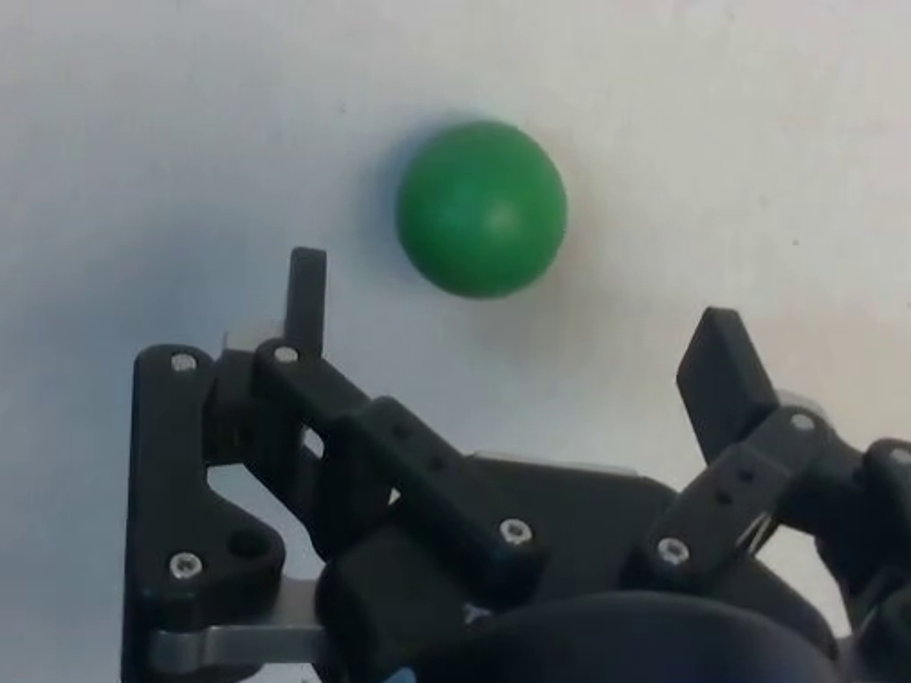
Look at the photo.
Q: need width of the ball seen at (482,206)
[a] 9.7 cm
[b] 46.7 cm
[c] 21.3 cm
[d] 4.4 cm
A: d
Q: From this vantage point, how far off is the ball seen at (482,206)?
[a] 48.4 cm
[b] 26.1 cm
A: b
